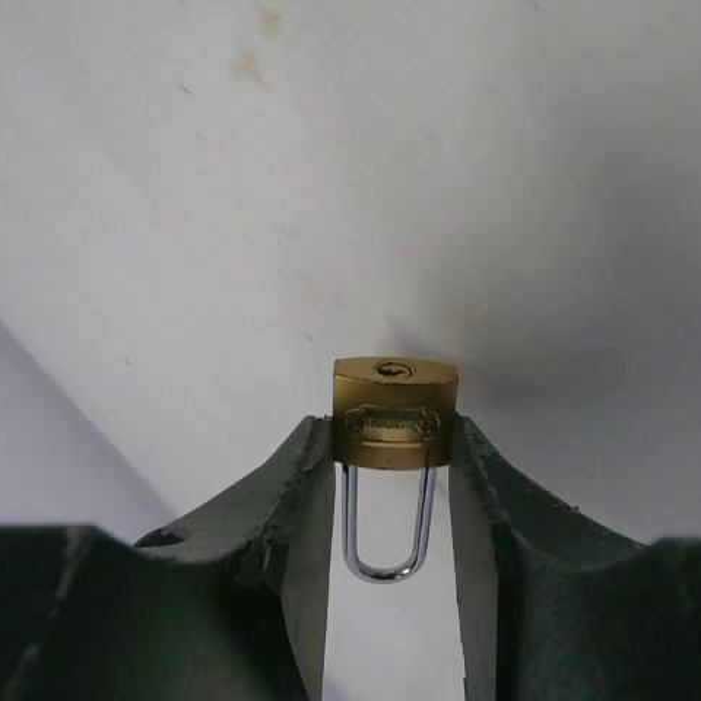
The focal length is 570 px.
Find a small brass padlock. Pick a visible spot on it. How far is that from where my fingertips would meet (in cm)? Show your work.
Where the fingertips would meet: pixel (395, 425), depth ≈ 14.9 cm
Small brass padlock: pixel (392, 402), depth ≈ 13.0 cm
Forward = object depth − fingertip depth = 13.0 − 14.9 = -1.9 cm
Right of the fingertips ≈ -0.1 cm
Down from the fingertips ≈ -0.8 cm
Distance = √(forward² + right² + down²) = √((-1.9)² + (-0.1)² + (-0.8)²) = 2.1 cm
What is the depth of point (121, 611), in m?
0.043
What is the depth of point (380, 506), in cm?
23.3
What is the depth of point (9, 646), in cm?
3.1
